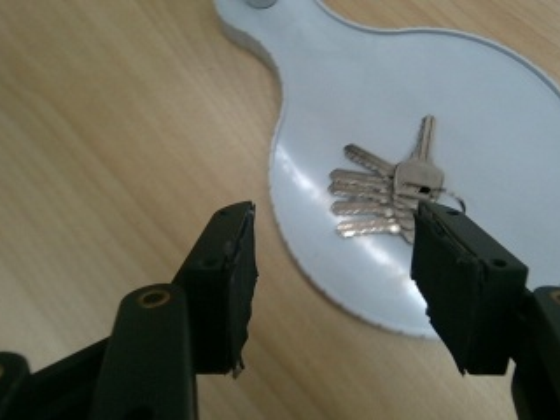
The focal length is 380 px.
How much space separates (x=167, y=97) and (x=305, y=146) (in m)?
0.093

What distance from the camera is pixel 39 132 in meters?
0.235

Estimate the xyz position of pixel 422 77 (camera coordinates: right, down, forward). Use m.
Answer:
(0.081, -0.075, 0.210)

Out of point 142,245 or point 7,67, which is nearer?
point 142,245

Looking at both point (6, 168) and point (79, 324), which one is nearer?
point (79, 324)

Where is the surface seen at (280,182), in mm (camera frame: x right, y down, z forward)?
(1, -14, 198)

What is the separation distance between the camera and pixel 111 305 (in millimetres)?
205

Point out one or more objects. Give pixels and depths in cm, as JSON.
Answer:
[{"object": "white tray", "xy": [499, 105], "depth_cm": 20.2}]

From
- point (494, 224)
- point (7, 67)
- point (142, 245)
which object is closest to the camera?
point (494, 224)

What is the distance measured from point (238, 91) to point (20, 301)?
0.167 metres

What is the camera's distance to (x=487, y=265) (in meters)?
0.068

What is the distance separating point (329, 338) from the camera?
0.190m

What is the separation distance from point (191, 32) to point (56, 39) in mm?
88

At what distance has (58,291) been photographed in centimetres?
21.0

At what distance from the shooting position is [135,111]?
0.232m

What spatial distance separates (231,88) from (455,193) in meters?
0.141

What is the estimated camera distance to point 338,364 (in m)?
0.187

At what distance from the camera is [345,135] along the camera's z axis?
204mm
